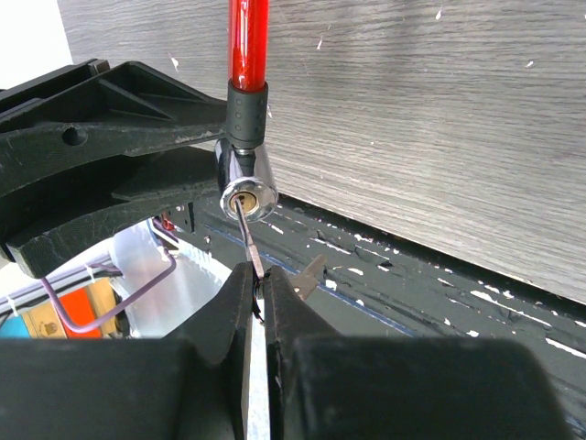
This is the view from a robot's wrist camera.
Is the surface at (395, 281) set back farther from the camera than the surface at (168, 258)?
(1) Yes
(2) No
2

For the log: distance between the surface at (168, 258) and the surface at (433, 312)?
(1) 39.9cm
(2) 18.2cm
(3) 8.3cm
1

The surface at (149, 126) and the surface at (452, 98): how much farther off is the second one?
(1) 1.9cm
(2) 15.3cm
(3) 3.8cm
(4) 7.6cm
3

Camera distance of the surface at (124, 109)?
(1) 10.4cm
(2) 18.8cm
2

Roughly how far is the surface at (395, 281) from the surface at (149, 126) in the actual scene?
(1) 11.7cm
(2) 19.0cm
2

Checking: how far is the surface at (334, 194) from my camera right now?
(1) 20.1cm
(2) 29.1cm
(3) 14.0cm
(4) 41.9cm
2

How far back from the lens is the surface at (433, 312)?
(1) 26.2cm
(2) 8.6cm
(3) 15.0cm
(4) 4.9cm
1

